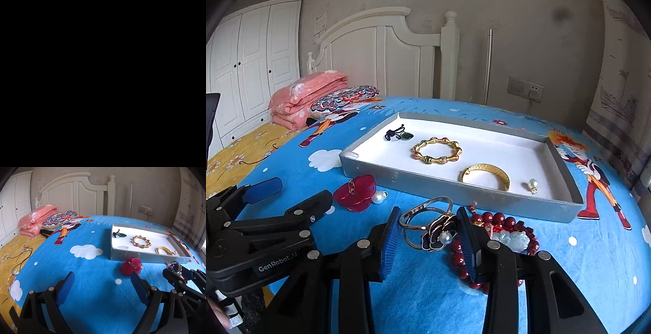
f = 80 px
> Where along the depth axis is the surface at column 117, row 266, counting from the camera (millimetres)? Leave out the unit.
171
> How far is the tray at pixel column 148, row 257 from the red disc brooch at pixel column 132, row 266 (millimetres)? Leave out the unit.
59
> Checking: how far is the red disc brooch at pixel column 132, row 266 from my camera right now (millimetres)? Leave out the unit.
141
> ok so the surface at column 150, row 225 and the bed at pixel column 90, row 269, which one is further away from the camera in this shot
surface at column 150, row 225
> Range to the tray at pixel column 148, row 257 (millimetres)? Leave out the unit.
165
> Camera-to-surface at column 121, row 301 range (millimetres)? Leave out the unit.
110
